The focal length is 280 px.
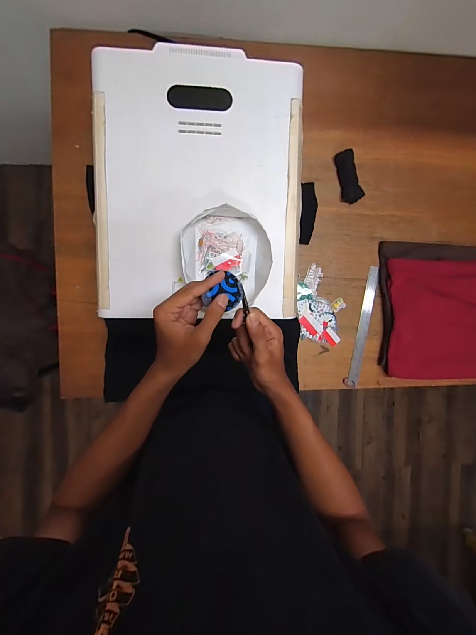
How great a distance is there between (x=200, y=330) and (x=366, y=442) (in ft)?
5.58

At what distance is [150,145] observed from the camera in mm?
540

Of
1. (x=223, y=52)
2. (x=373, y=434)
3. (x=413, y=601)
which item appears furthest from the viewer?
(x=373, y=434)

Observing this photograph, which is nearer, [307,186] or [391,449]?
[307,186]

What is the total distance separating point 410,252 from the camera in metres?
0.76

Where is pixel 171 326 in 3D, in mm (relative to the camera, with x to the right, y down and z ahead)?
(-83, 12, 350)

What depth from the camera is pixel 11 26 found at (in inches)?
49.04

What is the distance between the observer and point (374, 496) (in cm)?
167.7

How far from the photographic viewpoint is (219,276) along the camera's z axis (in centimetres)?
35.2

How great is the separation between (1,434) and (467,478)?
105.58 inches

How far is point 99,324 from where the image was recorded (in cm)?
73.6

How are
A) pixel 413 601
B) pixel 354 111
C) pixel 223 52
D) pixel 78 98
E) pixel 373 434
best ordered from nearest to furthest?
pixel 413 601, pixel 223 52, pixel 78 98, pixel 354 111, pixel 373 434

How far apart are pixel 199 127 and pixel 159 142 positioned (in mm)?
82

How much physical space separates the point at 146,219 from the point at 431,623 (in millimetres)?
646

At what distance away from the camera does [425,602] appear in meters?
0.26

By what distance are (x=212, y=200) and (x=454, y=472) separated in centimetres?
216.5

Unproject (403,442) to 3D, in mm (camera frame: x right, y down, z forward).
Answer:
(986, 745, 1670)

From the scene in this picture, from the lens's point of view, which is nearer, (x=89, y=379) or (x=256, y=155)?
(x=256, y=155)

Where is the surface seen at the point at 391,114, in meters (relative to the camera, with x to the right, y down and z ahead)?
(0.418, -0.552, 0.761)

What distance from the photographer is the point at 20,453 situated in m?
1.48

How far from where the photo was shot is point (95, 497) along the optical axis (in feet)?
1.19

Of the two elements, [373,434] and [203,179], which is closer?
[203,179]

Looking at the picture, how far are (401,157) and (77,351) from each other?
1.00 m
